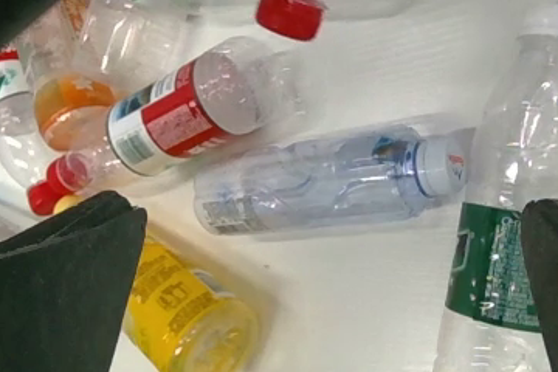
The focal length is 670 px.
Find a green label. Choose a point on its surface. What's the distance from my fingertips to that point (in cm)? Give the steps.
Where the fingertips would meet: at (329, 196), depth ≈ 14.9 cm
Green label: at (489, 295), depth ≈ 31.8 cm
Forward = object depth - fingertip depth = 31.8 - 14.9 = 16.9 cm
Right of the fingertips ≈ 7.3 cm
Down from the fingertips ≈ 6.8 cm
Distance = √(forward² + right² + down²) = √(16.9² + 7.3² + 6.8²) = 19.6 cm
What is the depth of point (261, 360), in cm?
46.1
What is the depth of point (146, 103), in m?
0.470
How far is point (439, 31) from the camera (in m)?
0.426
